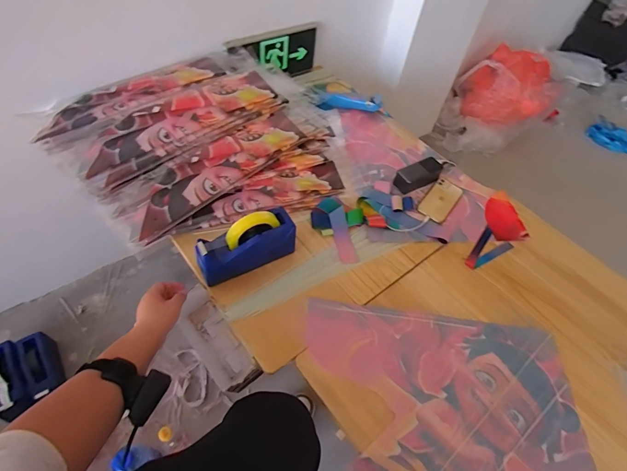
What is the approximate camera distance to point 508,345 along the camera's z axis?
2.402ft

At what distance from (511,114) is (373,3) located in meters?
0.972

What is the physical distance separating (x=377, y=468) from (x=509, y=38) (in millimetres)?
2236

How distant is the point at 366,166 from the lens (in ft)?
3.267

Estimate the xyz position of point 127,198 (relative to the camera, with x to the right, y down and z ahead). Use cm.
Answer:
(-40.1, -7.9, 77.7)

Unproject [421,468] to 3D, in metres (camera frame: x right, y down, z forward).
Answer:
(0.176, 0.379, 0.586)

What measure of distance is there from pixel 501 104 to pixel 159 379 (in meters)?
1.910

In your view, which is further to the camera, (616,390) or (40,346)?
(40,346)

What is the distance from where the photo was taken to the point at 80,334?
3.655 feet

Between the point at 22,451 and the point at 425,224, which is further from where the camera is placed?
the point at 425,224

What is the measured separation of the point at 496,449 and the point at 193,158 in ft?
2.690

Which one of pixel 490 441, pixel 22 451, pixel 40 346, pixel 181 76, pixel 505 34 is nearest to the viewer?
pixel 22 451

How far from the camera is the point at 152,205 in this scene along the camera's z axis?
29.48 inches

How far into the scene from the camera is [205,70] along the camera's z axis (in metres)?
0.919

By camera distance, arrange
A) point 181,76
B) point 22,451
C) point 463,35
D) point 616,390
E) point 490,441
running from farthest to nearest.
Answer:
point 463,35
point 181,76
point 616,390
point 490,441
point 22,451

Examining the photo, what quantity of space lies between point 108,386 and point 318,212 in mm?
549

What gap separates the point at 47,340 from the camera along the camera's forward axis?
1.047m

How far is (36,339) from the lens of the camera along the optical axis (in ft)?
3.339

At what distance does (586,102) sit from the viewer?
208.0 centimetres

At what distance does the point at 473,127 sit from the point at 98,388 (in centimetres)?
195.6

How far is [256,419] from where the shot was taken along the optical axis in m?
0.621

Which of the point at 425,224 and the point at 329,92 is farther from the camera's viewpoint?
the point at 329,92

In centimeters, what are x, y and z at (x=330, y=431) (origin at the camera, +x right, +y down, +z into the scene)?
(5.0, 56.2, 103.6)
